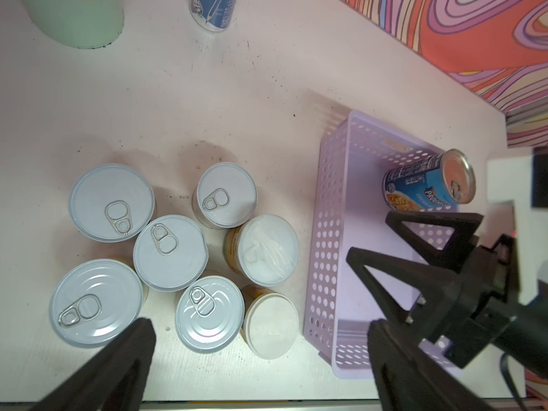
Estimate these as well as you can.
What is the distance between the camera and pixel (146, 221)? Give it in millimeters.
Pixel (146, 221) sits about 233mm away.
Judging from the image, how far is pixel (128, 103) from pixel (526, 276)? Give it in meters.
That's roughly 0.418m.
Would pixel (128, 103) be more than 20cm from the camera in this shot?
yep
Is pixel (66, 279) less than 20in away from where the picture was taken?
yep
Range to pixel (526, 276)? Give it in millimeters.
164mm, roughly.
